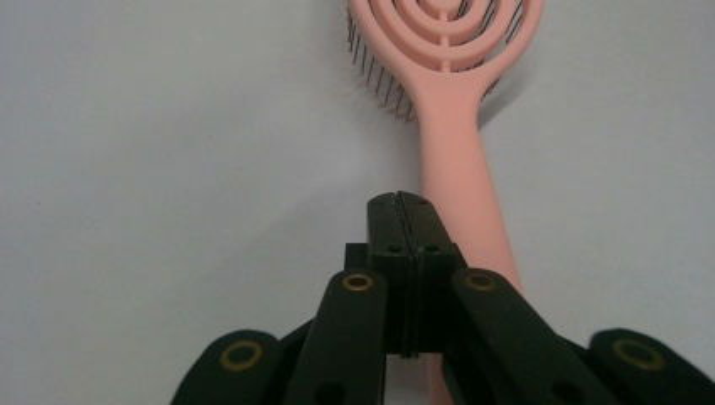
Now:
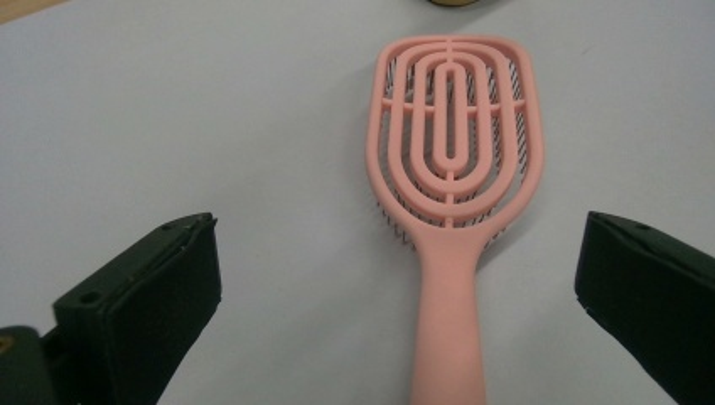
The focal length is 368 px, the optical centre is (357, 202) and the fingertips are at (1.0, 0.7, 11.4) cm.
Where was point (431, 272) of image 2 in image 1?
[432, 119]
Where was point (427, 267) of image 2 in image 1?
[427, 115]
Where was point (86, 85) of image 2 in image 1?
out of view
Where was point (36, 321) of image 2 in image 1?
out of view
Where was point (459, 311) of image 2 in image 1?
[465, 154]
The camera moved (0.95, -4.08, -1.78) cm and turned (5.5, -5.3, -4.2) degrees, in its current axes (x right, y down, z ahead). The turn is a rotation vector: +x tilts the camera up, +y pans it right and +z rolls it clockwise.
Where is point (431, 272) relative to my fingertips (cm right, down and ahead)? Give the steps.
In image 1: (432, 119)
Lens distortion: small
Without the rotation = (432, 119) rotated by (-5.5, 5.3, 4.2) degrees = (471, 161)
Parallax in y = 161 - 272 = -111 px
Pixels from centre = 161 - 202 = -41 px
Depth = (focal length * move down - pixels from centre * move ahead) / parallax = (368 * (-4.08) - (-41) * (-1.78)) / (-111) = (-1501.44 - 72.98) / (-111) = -1574.42 / (-111) = 14.2 cm
Right of the camera = (x - centre x) * depth / focal length = (431 - 357) * 14.2 / 368 = 2.9 cm
Down from the camera = (y - centre y) * depth / focal length = (272 - 202) * 14.2 / 368 = 2.7 cm
Offset = (right, down, depth) - fingertips = (2.9, 2.7, 14.2) - (1.0, 0.7, 11.4) = (1.9, 2.0, 2.8) cm
Between the fingers? no
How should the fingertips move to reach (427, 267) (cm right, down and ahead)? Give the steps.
In image 1: (427, 115)
Lens distortion: small
Without the rotation = (427, 115) rotated by (-5.5, 5.3, 4.2) degrees = (466, 157)
Parallax in y = 157 - 267 = -110 px
Pixels from centre = 157 - 202 = -45 px
Depth = (focal length * move down - pixels from centre * move ahead) / parallax = (368 * (-4.08) - (-45) * (-1.78)) / (-110) = (-1501.44 - 80.1) / (-110) = -1581.54 / (-110) = 14.4 cm
Right of the camera = (x - centre x) * depth / focal length = (427 - 357) * 14.4 / 368 = 2.7 cm
Down from the camera = (y - centre y) * depth / focal length = (267 - 202) * 14.4 / 368 = 2.5 cm
Offset = (right, down, depth) - fingertips = (2.7, 2.5, 14.4) - (1.0, 0.7, 11.4) = (1.7, 1.8, 3.0) cm
Between the fingers? no
